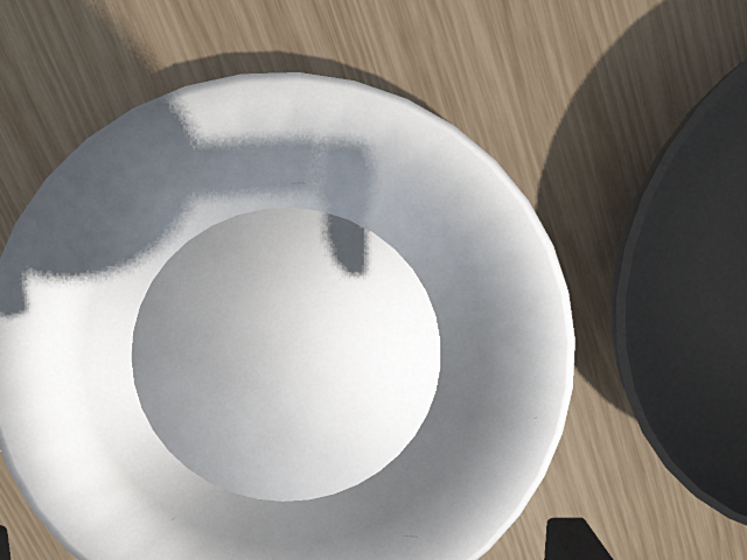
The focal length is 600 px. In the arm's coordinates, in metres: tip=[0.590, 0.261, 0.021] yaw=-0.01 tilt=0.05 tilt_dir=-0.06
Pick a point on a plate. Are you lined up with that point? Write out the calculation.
Plate: pixel (278, 333)
Where the gripper would land: (288, 366)
Gap right in the image ≈ -0.003 m
Gap up in the image ≈ 0.014 m
Image right, in the arm's axes = (cos(yaw), sin(yaw)) = (cos(-0.01), sin(-0.01)) = (1.000, -0.010)
Image up, in the arm's axes = (-sin(yaw), cos(yaw)) = (0.010, 1.000)
Move = gap right × image right + gap up × image up = -0.003 × (1.000, -0.010) + 0.014 × (0.010, 1.000) = (-0.003, 0.014) m
Target = tip + move = (0.590, 0.261) + (-0.003, 0.014) = (0.587, 0.275) m
Length of the move = √((-0.003)² + 0.014²) = 0.014 m
Lined up (within 0.02 m)? 0.014 < 0.02, so yes
